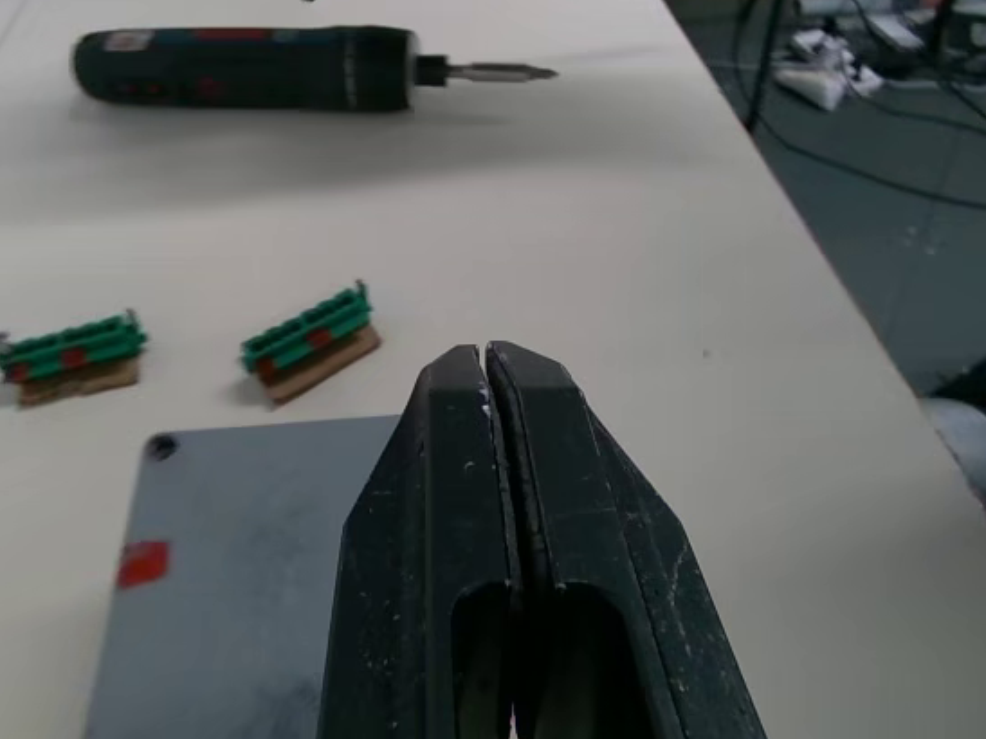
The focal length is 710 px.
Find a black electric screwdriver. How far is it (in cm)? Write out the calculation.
Location: (336, 67)
Edge pixels: (74, 69), (547, 69)
Span in pixels = 547 - 74 = 473 px
True span ≈ 22.9 cm
Depth = focal length × true span / span in pixels = 710 × 22.9 / 473 = 34.4 cm
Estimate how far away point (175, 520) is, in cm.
14.8
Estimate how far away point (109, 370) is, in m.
0.24
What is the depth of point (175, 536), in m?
0.14
